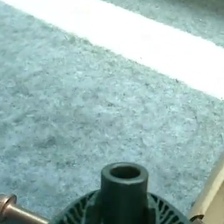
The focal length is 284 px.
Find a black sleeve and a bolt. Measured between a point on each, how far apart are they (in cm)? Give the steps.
Black sleeve: pixel (123, 208), depth ≈ 10.4 cm
Bolt: pixel (16, 212), depth ≈ 18.7 cm
Difference across the image ≈ 7.7 cm
Depth difference = 18.7 − 10.4 = 8.3 cm
Distance = √(difference across the image² + depth difference²) = √(7.7² + 8.3²) = 11.3 cm
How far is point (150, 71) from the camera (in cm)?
27.7
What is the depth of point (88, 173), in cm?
21.7
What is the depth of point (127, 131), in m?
0.24
